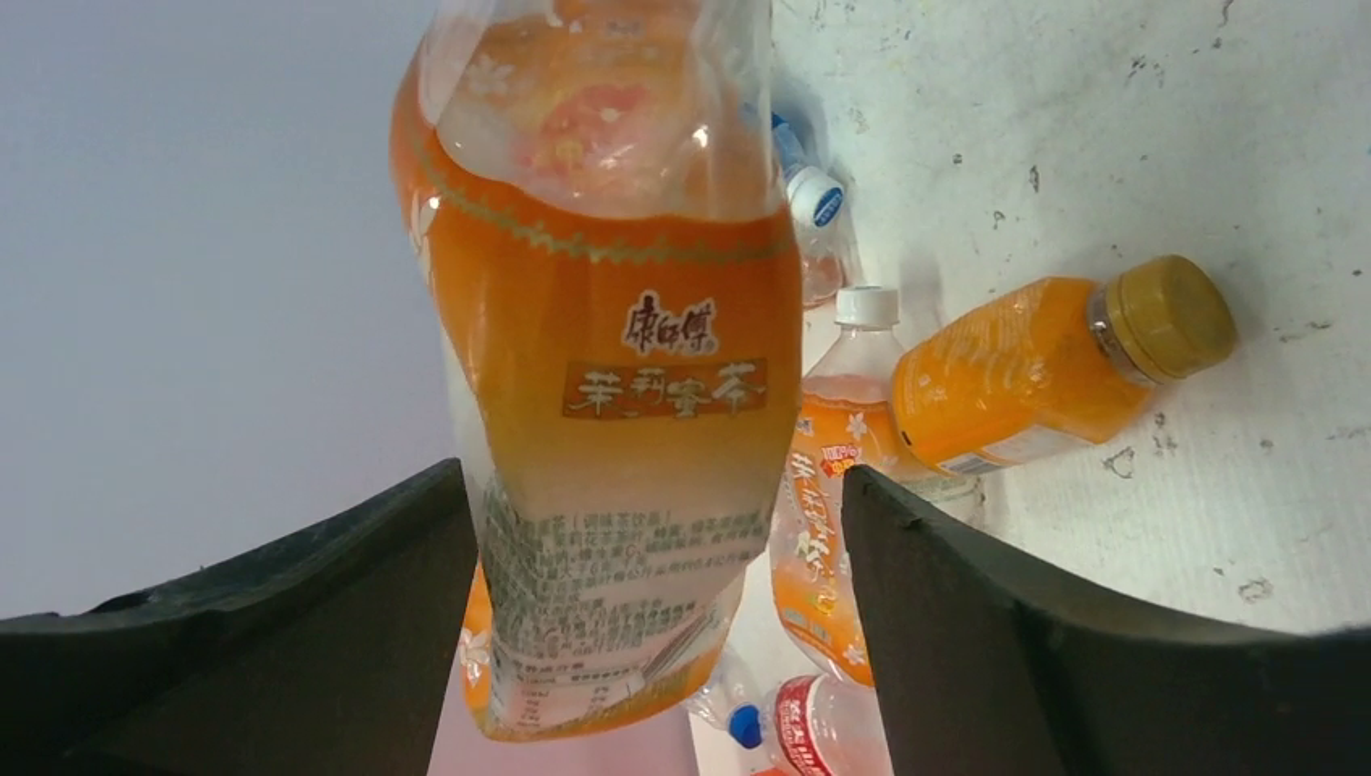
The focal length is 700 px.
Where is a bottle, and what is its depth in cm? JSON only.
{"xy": [1035, 379], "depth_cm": 24.6}
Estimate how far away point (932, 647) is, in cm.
9.4
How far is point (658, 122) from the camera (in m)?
0.095
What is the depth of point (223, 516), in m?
0.632
